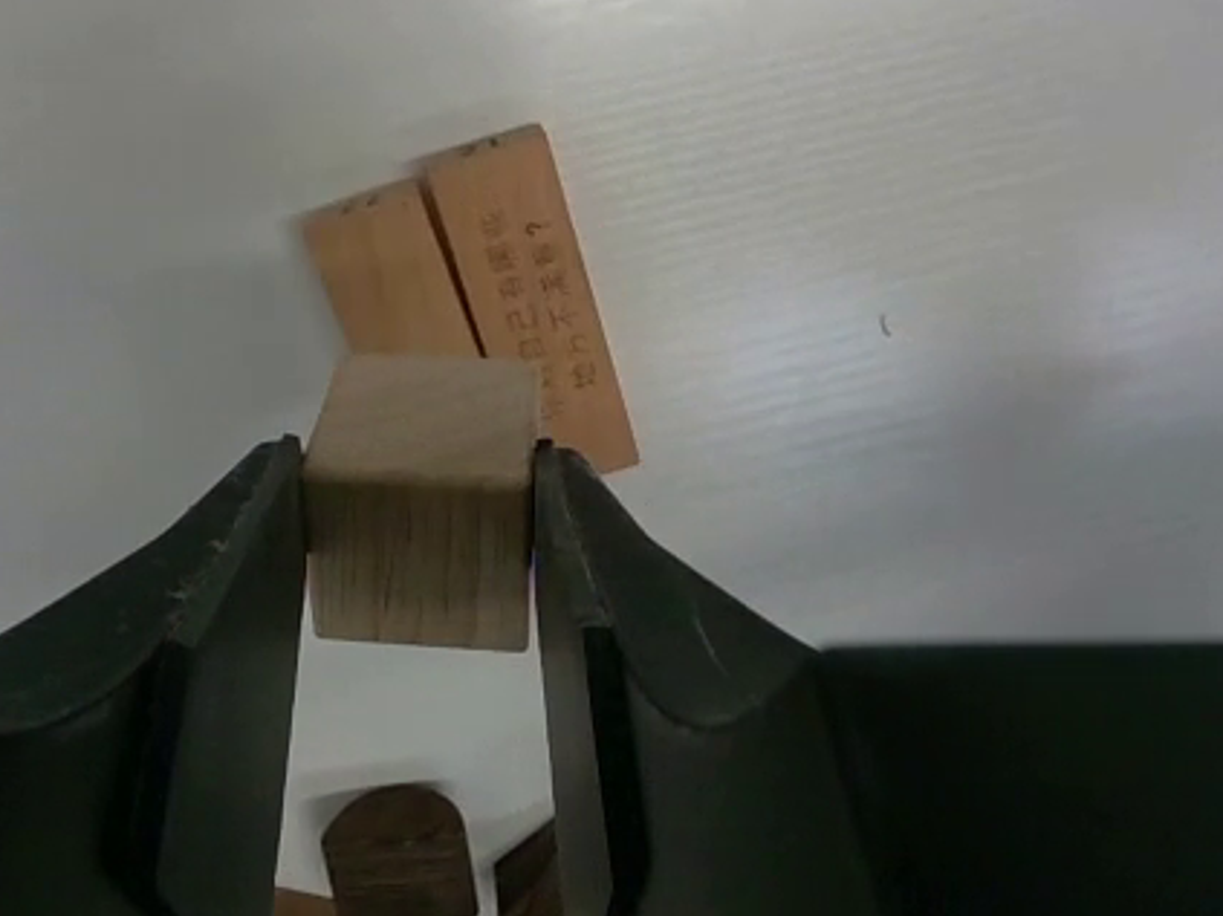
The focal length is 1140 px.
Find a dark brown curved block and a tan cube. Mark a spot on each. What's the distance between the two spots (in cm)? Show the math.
Dark brown curved block: at (397, 856), depth ≈ 27.4 cm
Tan cube: at (417, 458), depth ≈ 13.8 cm
Difference in the image plane ≈ 11.4 cm
Depth difference = 27.4 − 13.8 = 13.6 cm
Total distance = √(difference in the image plane² + depth difference²) = √(11.4² + 13.6²) = 17.7 cm
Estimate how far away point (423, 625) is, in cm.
14.6
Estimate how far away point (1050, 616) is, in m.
0.276
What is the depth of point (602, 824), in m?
0.076
